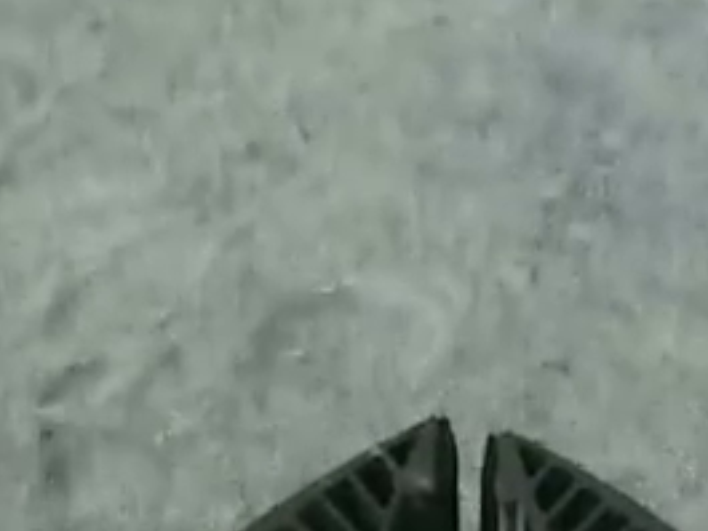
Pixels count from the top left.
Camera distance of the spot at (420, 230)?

About 26.4 cm.

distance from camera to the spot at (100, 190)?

About 26.9 cm.

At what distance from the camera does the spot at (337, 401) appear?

About 23.7 cm.

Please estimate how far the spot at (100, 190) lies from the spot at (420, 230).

About 6.8 cm.

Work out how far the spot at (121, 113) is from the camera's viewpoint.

About 28.5 cm.

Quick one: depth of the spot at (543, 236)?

About 26.4 cm.

